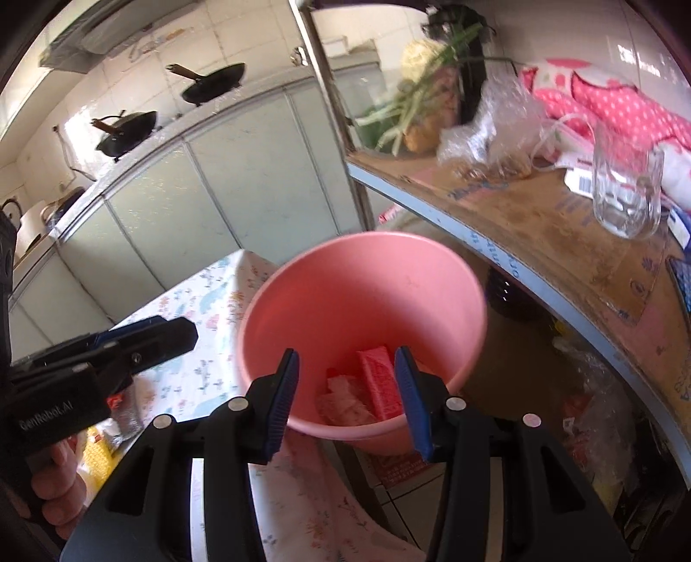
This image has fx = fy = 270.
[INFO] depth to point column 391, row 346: 40.7 centimeters
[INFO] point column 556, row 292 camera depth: 16.2 centimeters
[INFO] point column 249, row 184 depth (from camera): 89.1 centimeters
